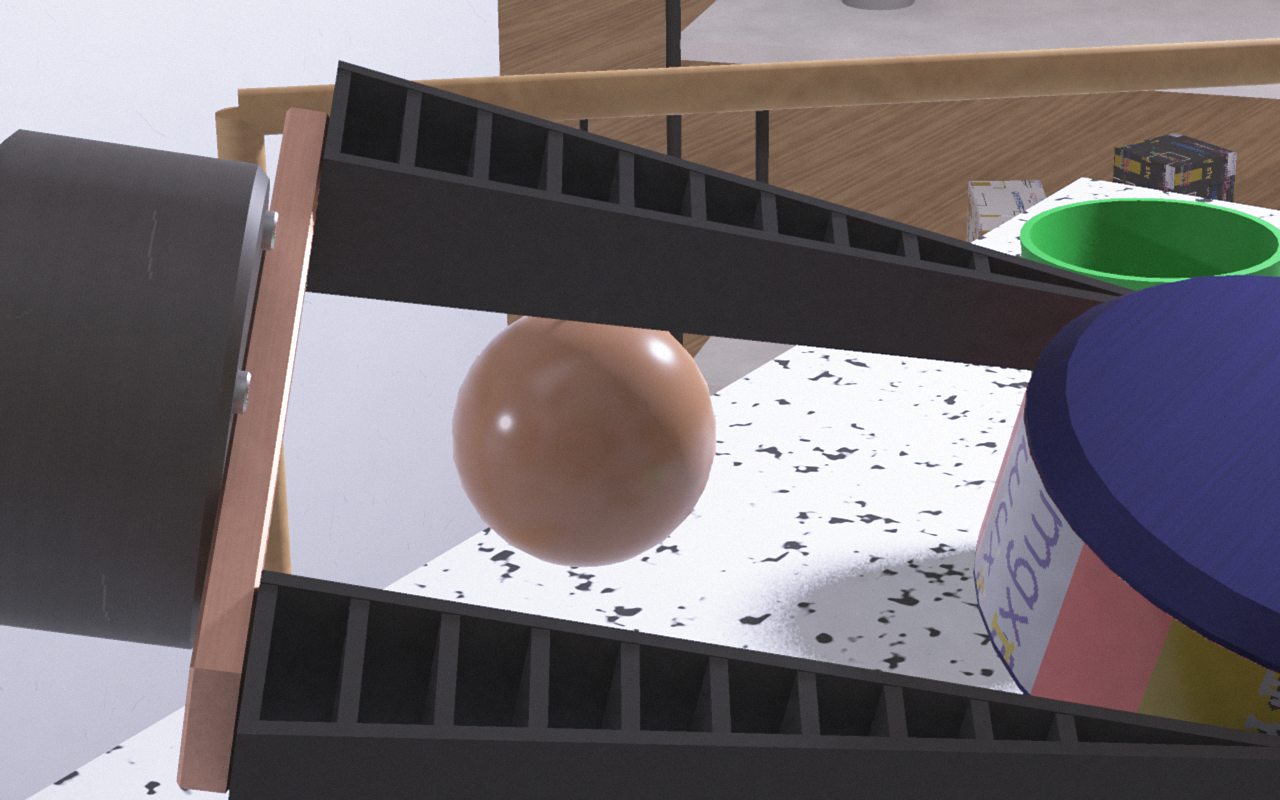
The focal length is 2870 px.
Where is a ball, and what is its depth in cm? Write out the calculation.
Location: (583, 439)
Edge pixels: (452, 430), (713, 459)
Size in the image = sqrt((713 - 452)^2 + (459 - 430)^2) = 263 px
Real size ≈ 5.5 cm
Distance = focal length * real size / size in the image = 2870 * 5.5 / 263 = 60.0 cm
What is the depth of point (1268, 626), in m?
0.33
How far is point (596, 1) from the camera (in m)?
5.06
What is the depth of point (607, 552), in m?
0.60
